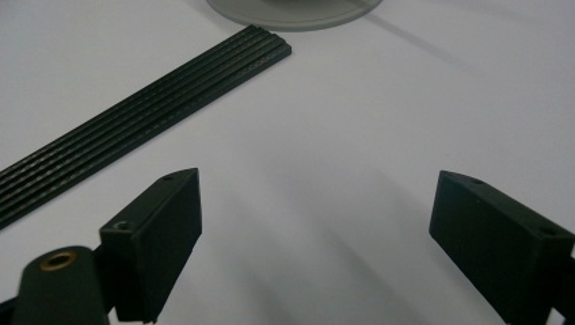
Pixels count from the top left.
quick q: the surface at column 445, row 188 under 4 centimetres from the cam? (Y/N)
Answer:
N.
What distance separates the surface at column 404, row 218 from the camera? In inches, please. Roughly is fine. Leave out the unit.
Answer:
5
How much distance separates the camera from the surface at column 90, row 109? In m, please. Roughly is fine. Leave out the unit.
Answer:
0.18
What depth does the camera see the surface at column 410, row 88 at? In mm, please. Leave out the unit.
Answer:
180
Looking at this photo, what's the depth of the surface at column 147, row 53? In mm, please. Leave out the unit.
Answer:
205
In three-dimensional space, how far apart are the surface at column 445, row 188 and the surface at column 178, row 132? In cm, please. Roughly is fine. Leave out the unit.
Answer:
14
